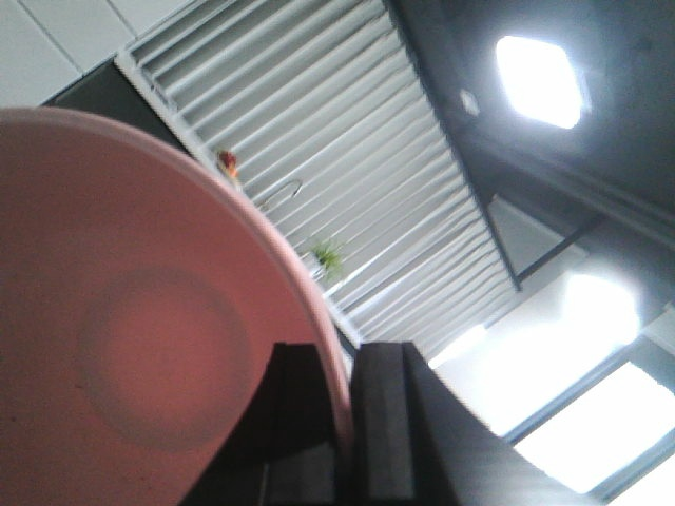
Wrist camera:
[request] What's the camera's distance to the spot at pixel <71, 375>?
[reply] About 7.0 in from the camera.
[request] Work out how much farther the spot at pixel <319, 57> lies from the camera than the spot at pixel <88, 420> does.
[reply] It's 143.6 in deeper.
[request] depth from camera for the spot at pixel <335, 168>
[reply] Around 165.2 in.
